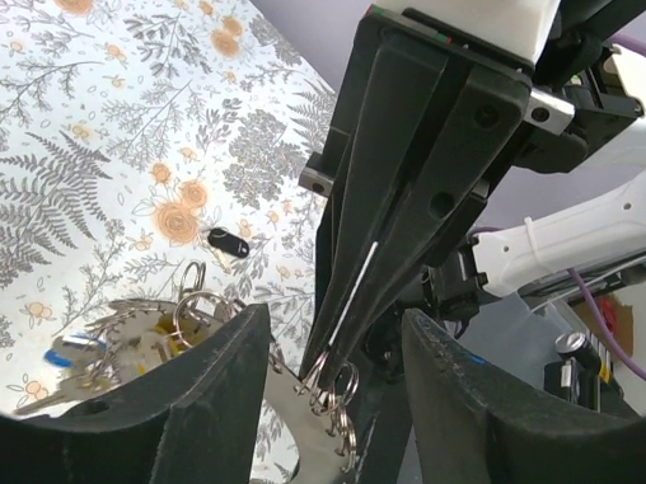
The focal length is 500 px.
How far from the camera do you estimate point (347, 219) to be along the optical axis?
0.585ft

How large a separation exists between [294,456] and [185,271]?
0.21m

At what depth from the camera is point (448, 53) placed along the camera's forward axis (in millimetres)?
161

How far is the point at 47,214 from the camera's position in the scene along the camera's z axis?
42.8cm

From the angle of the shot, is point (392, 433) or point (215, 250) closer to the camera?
point (215, 250)

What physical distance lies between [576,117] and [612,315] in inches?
112.59

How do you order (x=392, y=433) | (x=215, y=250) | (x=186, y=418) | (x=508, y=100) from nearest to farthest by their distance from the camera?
1. (x=186, y=418)
2. (x=508, y=100)
3. (x=215, y=250)
4. (x=392, y=433)

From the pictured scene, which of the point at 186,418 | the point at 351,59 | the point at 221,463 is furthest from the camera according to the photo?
the point at 351,59

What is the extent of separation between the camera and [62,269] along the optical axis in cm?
41.7

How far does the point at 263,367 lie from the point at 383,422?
1.521 feet

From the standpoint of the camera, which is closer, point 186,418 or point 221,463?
point 186,418

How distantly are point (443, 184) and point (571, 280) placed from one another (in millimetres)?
751

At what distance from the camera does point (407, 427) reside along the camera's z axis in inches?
22.94

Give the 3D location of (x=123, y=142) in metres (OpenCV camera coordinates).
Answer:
(-0.197, -0.098, 0.501)

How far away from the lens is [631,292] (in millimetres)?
2788

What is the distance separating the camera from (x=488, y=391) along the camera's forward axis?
0.08m

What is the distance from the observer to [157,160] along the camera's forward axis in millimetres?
518

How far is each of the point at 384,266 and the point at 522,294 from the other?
776 millimetres

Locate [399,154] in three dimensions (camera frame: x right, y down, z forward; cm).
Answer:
(2.6, -3.0, 17.0)

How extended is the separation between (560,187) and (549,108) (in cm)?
68.0

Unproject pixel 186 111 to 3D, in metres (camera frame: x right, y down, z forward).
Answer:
(-0.153, -0.147, 0.568)

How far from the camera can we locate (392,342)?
2.005 ft

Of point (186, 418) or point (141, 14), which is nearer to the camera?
point (186, 418)
